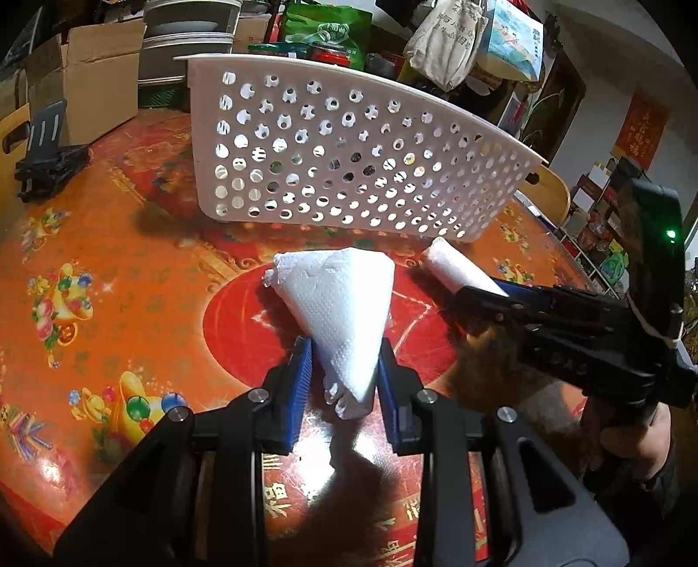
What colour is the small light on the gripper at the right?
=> Green
What's the distance to the spot at 395,484 from the camera position (cm)? Return JSON.
=> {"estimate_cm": 10.0}
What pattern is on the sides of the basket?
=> It has rows of small round holes.
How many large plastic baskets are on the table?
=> One
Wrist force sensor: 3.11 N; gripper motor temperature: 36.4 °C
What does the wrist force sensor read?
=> 3.11 N
Please report the distance between the lens and the white paper wad at 336,300. Report lengths in cm. Return JSON.
=> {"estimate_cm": 11.8}
